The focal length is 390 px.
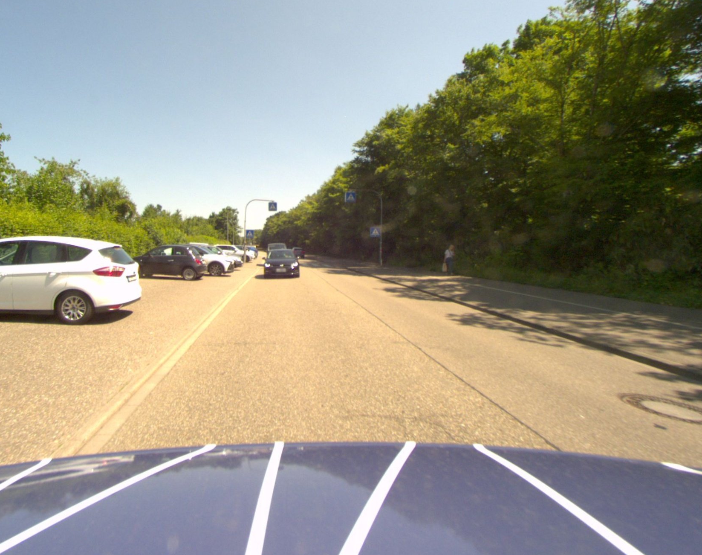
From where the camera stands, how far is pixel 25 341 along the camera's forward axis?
5.61 metres

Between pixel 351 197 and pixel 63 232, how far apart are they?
71.0 ft

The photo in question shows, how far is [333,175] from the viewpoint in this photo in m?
61.2

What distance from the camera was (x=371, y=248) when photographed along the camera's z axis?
4630 cm

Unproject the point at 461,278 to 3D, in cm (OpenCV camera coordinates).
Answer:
(518, -2, 2086)

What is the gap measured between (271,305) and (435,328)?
4405 millimetres

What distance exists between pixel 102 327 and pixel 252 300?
4.92 metres

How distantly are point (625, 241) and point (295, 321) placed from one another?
11.9 m

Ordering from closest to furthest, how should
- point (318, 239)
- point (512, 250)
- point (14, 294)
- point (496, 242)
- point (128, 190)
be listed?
point (14, 294), point (512, 250), point (496, 242), point (128, 190), point (318, 239)

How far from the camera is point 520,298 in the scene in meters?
13.5

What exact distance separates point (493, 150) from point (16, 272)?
22.7 meters

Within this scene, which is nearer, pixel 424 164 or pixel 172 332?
pixel 172 332

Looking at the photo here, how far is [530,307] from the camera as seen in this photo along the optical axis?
11.8m

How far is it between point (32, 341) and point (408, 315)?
793 centimetres

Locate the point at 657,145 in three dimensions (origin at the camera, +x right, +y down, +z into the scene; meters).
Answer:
(11.11, -5.02, 16.61)

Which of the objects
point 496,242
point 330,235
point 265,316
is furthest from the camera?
point 330,235

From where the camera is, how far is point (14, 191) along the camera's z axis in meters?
17.9

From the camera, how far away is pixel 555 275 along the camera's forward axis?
16.6 m

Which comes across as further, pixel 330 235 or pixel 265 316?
pixel 330 235

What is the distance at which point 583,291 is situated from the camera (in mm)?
14032

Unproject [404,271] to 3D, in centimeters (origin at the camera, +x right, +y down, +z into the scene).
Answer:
(304, -40, 2579)

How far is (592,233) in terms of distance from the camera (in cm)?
1580
